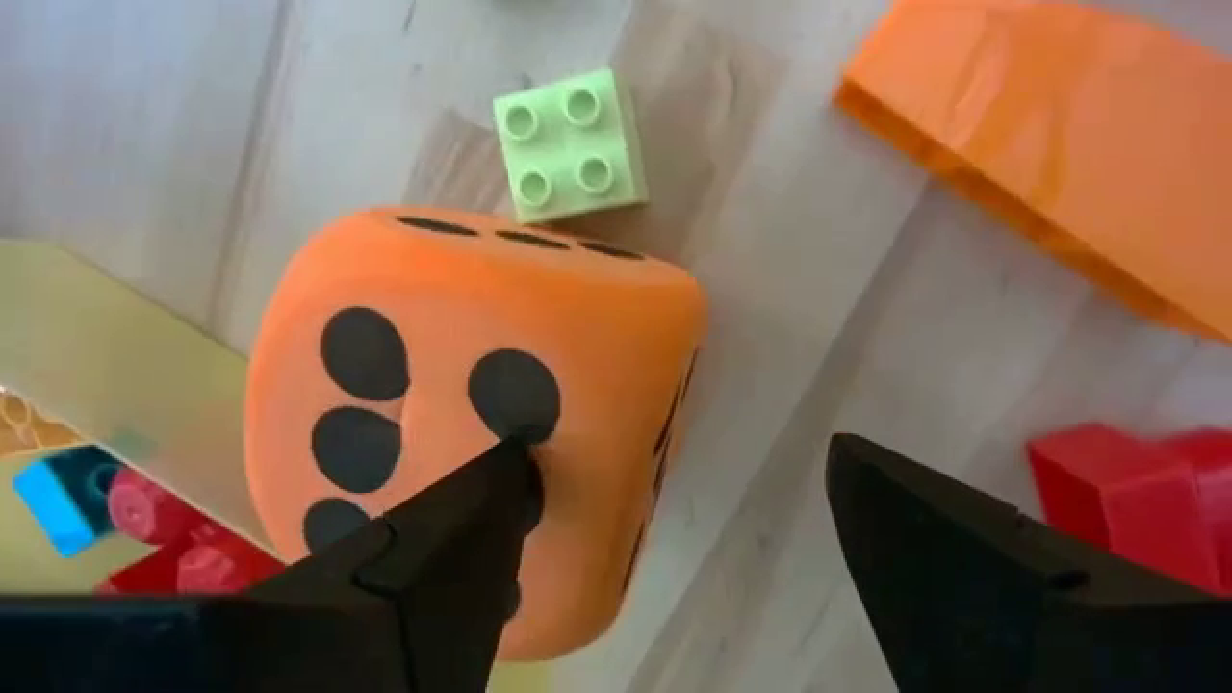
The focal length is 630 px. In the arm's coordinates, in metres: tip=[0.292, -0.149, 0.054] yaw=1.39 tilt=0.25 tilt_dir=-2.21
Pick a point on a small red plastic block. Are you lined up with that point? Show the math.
Small red plastic block: pixel (1113, 484)
Where the gripper would land: (714, 364)
Gap right in the image ≈ 0.088 m
Gap up in the image ≈ -0.012 m
Image right, in the arm's axes = (cos(yaw), sin(yaw)) = (cos(1.39), sin(1.39)) = (0.180, 0.984)
Image up, in the arm's axes = (-sin(yaw), cos(yaw)) = (-0.984, 0.180)
Move = gap right * image right + gap up * image up = 0.088 * (0.180, 0.984) + (-0.012) * (-0.984, 0.180) = (0.028, 0.084) m
Goal = tip + move = (0.292, -0.149) + (0.028, 0.084) = (0.320, -0.065) m
Length of the move = sqrt(0.028^2 + 0.084^2) = 0.089 m
Lined up (within 0.02 m)? 0.089 >= 0.02, so no
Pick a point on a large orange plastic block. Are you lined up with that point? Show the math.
Large orange plastic block: pixel (464, 328)
Where the gripper would land: (714, 364)
Gap right in the image ≈ -0.035 m
Gap up in the image ≈ 0.024 m
Image right, in the arm's axes = (cos(yaw), sin(yaw)) = (cos(1.39), sin(1.39)) = (0.180, 0.984)
Image up, in the arm's axes = (-sin(yaw), cos(yaw)) = (-0.984, 0.180)
Move = gap right * image right + gap up * image up = -0.035 * (0.180, 0.984) + 0.024 * (-0.984, 0.180) = (-0.030, -0.030) m
Goal = tip + move = (0.292, -0.149) + (-0.030, -0.030) = (0.262, -0.179) m
Length of the move = sqrt((-0.030)^2 + (-0.030)^2) = 0.042 m
Lined up (within 0.02 m)? 0.042 >= 0.02, so no
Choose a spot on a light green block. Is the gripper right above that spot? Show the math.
Light green block: pixel (570, 145)
Where the gripper would land: (714, 364)
Gap right in the image ≈ -0.035 m
Gap up in the image ≈ 0.059 m
Image right, in the arm's axes = (cos(yaw), sin(yaw)) = (cos(1.39), sin(1.39)) = (0.180, 0.984)
Image up, in the arm's axes = (-sin(yaw), cos(yaw)) = (-0.984, 0.180)
Move = gap right * image right + gap up * image up = -0.035 * (0.180, 0.984) + 0.059 * (-0.984, 0.180) = (-0.064, -0.024) m
Goal = tip + move = (0.292, -0.149) + (-0.064, -0.024) = (0.228, -0.173) m
Length of the move = sqrt((-0.064)^2 + (-0.024)^2) = 0.068 m
Lined up (within 0.02 m)? 0.068 >= 0.02, so no
